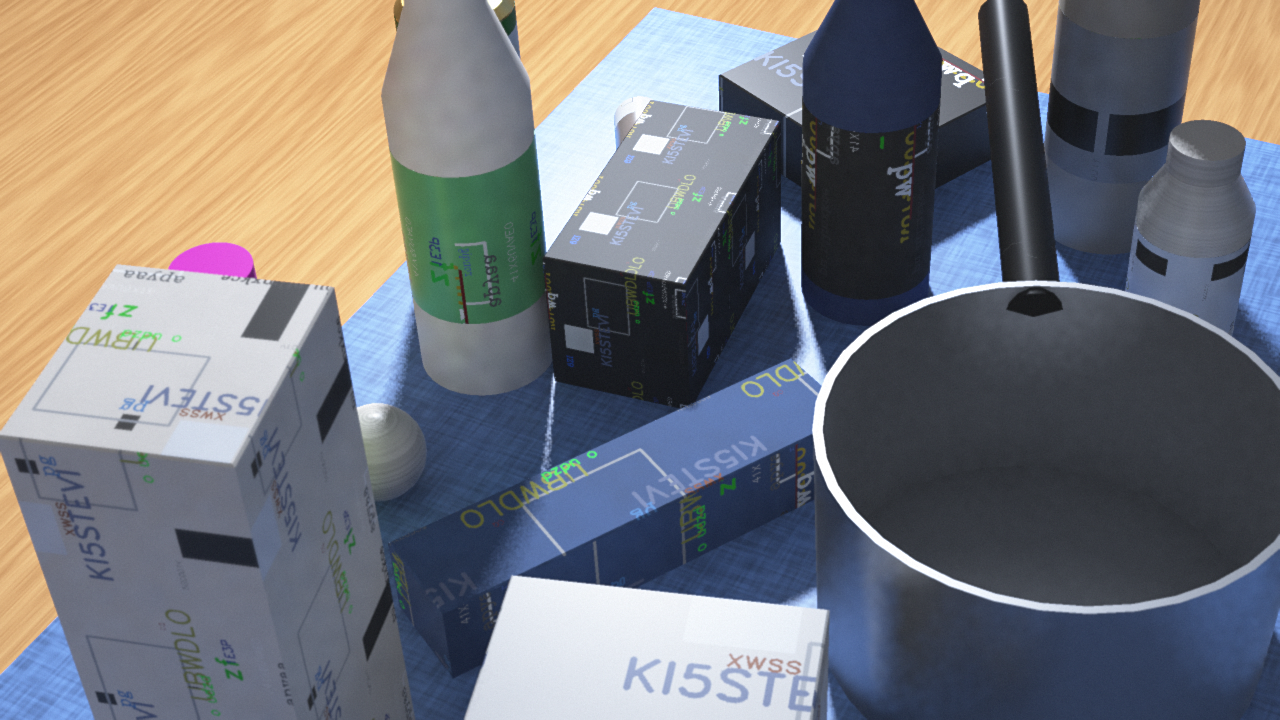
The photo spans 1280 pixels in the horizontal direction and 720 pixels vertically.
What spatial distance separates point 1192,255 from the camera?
31.40 inches

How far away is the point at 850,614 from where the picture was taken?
0.676 meters

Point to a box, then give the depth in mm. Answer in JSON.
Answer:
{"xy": [664, 253], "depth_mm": 805}

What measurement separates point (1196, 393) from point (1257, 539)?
58 mm

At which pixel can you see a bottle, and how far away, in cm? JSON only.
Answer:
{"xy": [1195, 225], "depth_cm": 79.1}

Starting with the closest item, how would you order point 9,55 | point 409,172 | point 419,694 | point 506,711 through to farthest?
point 506,711, point 419,694, point 409,172, point 9,55

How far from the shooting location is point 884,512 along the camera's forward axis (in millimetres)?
775

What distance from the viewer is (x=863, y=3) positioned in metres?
0.786

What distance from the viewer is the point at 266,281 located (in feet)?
1.889

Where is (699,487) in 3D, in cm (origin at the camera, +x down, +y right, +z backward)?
(4.9, 2.3, -74.4)

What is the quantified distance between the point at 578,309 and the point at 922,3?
5.759 feet

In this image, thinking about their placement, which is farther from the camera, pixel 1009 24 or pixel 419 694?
pixel 1009 24

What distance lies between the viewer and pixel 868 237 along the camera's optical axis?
2.754ft

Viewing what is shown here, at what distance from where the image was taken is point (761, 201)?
2.865ft

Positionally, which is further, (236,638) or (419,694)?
(419,694)

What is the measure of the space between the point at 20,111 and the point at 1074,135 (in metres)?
1.794

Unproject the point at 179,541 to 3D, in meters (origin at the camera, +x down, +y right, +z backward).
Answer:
(0.050, -0.128, -0.540)

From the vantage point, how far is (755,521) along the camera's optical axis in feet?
2.536

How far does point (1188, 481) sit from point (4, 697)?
458 millimetres
